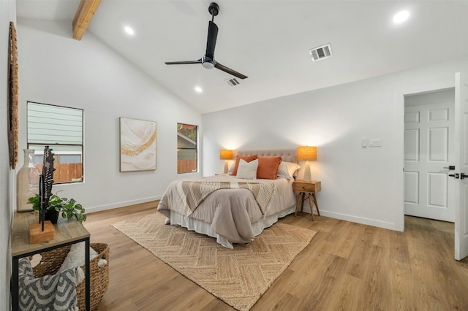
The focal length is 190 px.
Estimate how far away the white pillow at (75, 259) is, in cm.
144.1
